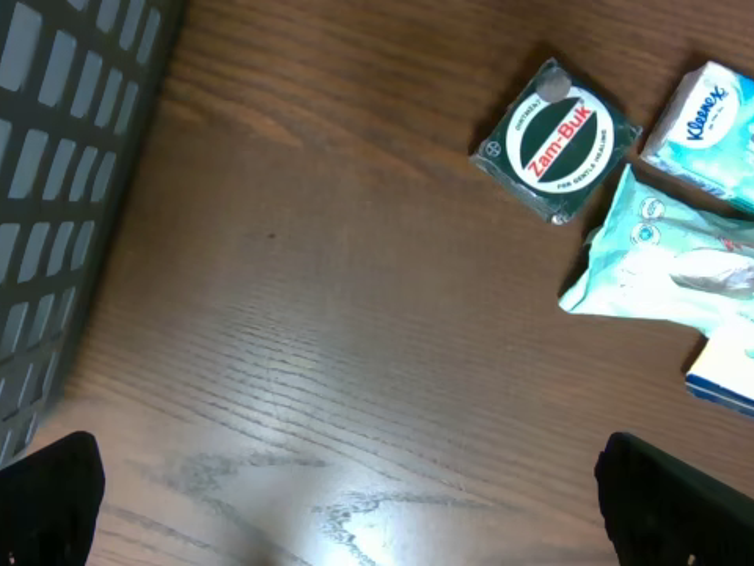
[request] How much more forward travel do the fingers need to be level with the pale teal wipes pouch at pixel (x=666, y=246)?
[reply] about 6.7 inches
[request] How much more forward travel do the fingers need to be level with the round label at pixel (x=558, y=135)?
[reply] about 8.0 inches
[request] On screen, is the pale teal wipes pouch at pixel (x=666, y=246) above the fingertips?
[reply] yes
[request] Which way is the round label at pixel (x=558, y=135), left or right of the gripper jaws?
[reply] right
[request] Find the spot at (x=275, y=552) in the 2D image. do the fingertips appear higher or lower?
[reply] higher
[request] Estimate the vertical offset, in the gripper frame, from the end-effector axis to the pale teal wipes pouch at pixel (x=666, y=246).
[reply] down: 1.0 inches
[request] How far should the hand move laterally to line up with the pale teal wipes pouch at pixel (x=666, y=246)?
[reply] right: 6.5 inches
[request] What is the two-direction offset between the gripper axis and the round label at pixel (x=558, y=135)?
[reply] right: 4.4 inches, up: 1.0 inches
